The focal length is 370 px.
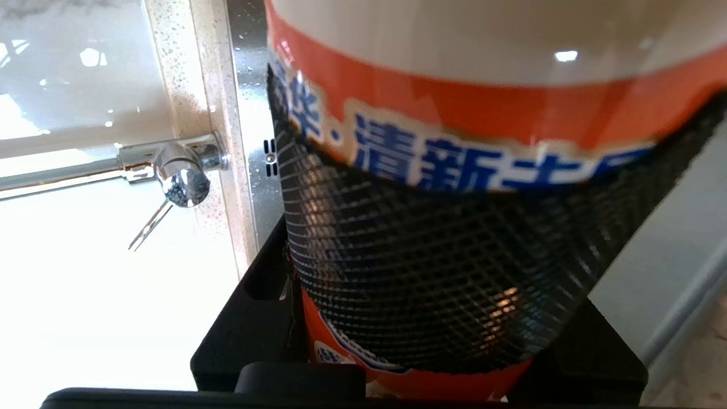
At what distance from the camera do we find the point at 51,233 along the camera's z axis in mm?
450

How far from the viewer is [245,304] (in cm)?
9.1

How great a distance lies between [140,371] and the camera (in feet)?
2.05

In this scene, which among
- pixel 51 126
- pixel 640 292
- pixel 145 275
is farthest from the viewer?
pixel 145 275

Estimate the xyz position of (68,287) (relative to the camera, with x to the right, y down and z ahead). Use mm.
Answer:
(-402, 106, 494)

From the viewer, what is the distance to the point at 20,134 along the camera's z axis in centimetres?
38.2

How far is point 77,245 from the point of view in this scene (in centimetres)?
47.3

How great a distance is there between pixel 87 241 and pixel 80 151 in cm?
14.1

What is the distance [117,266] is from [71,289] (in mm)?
62

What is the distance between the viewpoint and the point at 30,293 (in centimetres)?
47.2

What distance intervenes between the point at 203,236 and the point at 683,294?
1.845 ft

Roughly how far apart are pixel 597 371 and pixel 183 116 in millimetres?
490

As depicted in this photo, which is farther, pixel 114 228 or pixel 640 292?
pixel 114 228

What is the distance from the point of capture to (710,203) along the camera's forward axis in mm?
240

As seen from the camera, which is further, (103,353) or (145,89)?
(103,353)

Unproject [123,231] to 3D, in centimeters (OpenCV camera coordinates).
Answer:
(-32.6, 3.0, 49.4)

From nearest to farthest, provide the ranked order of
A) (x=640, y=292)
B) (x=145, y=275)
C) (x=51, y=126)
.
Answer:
(x=640, y=292) < (x=51, y=126) < (x=145, y=275)

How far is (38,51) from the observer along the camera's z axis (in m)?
0.37

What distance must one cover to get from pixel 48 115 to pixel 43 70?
4.6 cm

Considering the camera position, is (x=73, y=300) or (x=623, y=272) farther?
(x=73, y=300)

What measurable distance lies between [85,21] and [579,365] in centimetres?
50.0

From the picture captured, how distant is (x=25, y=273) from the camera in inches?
18.01

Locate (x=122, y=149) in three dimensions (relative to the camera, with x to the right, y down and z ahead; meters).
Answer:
(-0.267, -0.066, 0.404)
